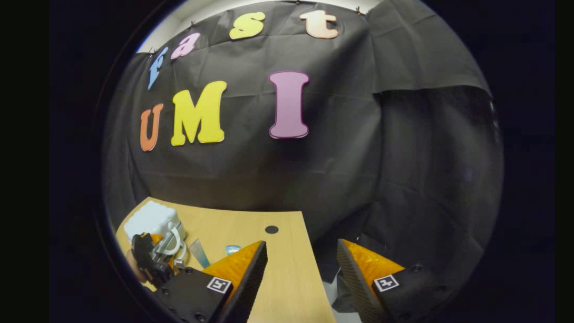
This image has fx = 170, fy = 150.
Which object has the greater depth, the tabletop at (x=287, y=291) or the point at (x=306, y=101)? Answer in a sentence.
The point at (x=306, y=101), it's more distant.

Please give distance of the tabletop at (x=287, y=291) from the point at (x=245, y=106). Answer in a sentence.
My estimate is 77.2 centimeters.

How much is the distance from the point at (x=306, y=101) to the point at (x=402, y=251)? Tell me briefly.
Approximately 94.9 centimeters.

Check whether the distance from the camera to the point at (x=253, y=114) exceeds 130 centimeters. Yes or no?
no

